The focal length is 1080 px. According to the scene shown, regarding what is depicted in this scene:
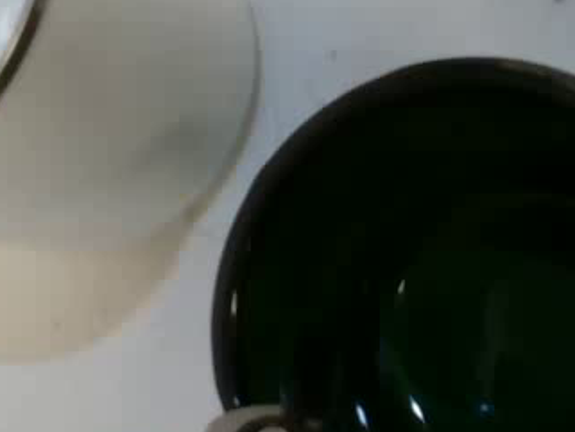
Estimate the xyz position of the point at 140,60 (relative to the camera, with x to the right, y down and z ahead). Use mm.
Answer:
(-30, -33, 228)

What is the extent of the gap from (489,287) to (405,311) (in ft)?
0.069

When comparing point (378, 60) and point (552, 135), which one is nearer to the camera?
point (552, 135)

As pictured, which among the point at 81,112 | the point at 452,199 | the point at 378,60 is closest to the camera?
the point at 81,112

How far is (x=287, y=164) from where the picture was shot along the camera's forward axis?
0.197 meters

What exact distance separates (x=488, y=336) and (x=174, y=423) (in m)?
0.086

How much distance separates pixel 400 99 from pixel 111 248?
0.130 m

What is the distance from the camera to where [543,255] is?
0.808ft

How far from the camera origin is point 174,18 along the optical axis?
24.0 centimetres

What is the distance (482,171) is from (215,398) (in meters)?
0.097

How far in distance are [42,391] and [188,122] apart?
92mm

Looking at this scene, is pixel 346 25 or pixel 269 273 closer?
pixel 269 273

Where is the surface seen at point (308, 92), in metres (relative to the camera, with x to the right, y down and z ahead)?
(0.005, -0.032, 0.280)

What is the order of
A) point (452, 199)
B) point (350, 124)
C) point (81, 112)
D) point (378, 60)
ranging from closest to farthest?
point (350, 124)
point (81, 112)
point (452, 199)
point (378, 60)

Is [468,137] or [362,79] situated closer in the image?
[468,137]

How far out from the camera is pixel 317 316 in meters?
0.227

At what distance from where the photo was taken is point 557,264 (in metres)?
0.245

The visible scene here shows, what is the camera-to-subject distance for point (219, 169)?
0.925 ft

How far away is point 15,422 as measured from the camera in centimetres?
30.3

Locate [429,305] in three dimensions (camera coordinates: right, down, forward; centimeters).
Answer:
(3.3, 2.1, 25.6)

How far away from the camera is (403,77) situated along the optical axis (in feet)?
0.620

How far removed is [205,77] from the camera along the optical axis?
10.08 inches
